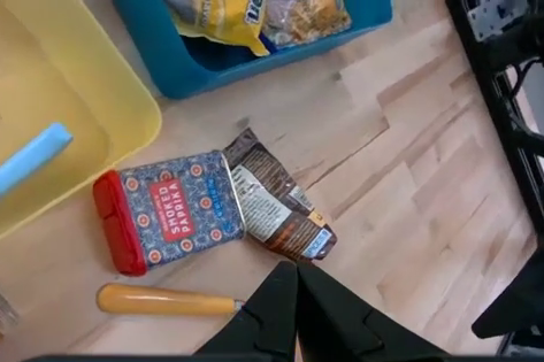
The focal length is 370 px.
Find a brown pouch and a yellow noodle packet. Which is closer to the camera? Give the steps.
Brown pouch: at (286, 224), depth ~ 31.0 cm
Yellow noodle packet: at (225, 21), depth ~ 27.8 cm
Comparison: 27.8 < 31.0
Closer to the camera: yellow noodle packet
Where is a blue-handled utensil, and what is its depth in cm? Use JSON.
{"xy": [48, 144], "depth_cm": 22.0}
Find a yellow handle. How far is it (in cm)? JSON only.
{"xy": [123, 299], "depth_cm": 24.5}
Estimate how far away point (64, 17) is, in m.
0.21
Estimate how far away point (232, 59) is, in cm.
32.7
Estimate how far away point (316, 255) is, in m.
0.30
